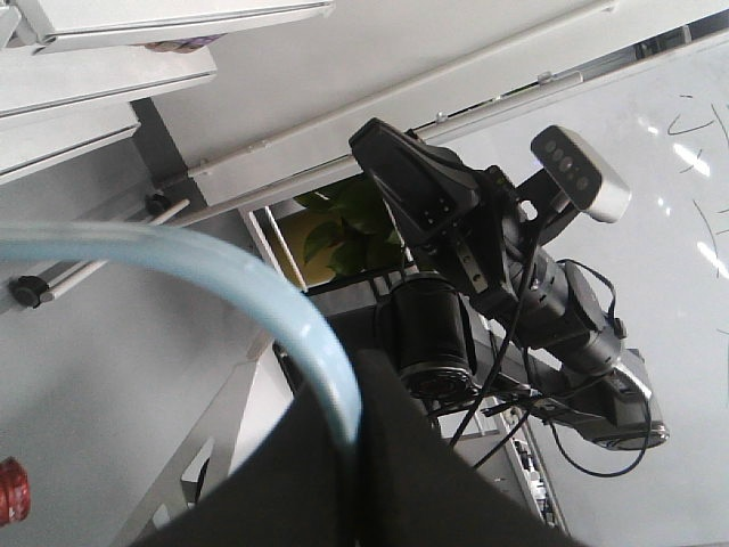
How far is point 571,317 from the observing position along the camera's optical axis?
0.434 metres

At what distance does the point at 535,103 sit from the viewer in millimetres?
1013

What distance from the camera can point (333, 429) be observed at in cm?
8.4

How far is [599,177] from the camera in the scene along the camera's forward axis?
31.7cm

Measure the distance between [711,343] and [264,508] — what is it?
4.211ft

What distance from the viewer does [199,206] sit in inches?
63.81

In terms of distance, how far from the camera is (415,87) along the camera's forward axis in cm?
135.2

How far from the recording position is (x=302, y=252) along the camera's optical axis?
6.435 ft

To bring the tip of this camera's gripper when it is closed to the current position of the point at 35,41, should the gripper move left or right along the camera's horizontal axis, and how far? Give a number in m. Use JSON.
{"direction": "left", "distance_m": 0.225}

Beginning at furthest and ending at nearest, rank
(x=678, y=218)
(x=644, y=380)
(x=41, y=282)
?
(x=41, y=282) > (x=678, y=218) > (x=644, y=380)

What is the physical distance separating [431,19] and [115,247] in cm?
134.5

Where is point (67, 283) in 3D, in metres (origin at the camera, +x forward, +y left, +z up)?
(1.236, 0.614, -0.074)

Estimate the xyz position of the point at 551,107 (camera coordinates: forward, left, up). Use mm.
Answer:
(1015, -366, 256)

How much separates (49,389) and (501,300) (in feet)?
3.582

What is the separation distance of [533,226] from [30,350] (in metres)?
1.112

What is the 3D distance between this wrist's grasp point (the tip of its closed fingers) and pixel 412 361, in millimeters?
331

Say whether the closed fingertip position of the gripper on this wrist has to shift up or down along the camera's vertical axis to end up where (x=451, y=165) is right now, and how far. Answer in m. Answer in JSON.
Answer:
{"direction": "up", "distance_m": 0.082}

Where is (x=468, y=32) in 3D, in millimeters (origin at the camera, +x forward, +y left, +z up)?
(1286, -274, 496)

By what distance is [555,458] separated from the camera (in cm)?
131.1

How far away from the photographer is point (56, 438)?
114.6 centimetres

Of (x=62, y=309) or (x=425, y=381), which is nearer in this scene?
(x=425, y=381)

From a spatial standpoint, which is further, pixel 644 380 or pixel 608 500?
pixel 608 500

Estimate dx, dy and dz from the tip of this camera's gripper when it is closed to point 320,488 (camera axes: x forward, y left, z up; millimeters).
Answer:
(-51, 4, 1)

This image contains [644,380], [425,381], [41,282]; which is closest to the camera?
[425,381]

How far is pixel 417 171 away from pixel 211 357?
1448 mm

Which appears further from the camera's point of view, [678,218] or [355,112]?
[355,112]

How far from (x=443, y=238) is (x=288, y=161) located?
118.5 cm
